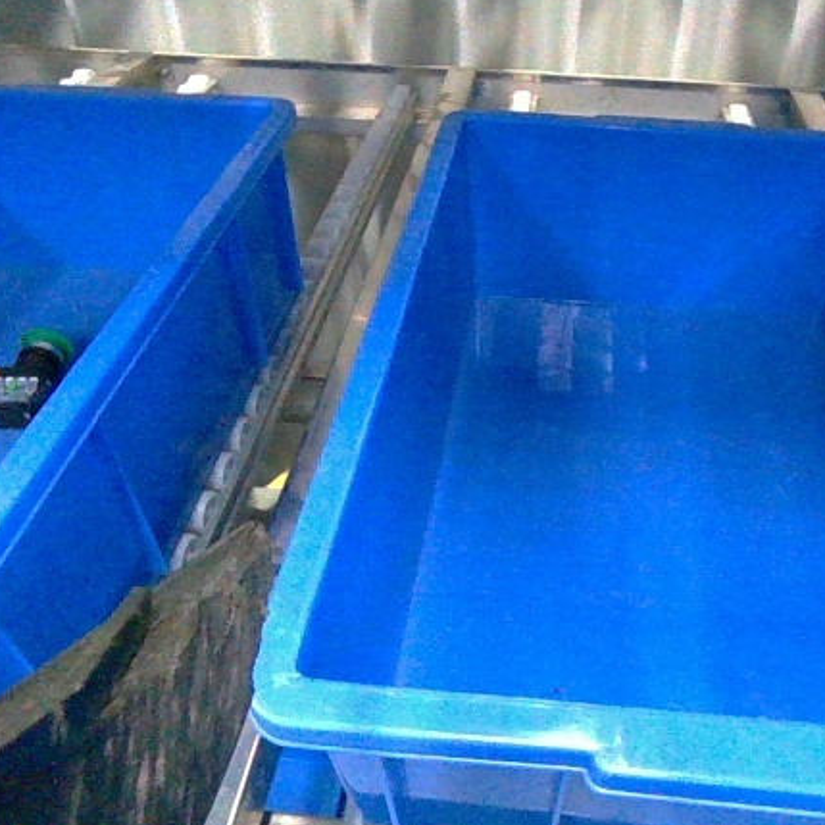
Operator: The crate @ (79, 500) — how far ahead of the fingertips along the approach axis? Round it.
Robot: Around 21 centimetres to go.
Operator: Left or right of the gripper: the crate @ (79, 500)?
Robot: My answer: left.
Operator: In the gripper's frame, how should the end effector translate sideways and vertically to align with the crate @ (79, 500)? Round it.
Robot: You'd move 21 centimetres to the left and 16 centimetres down.
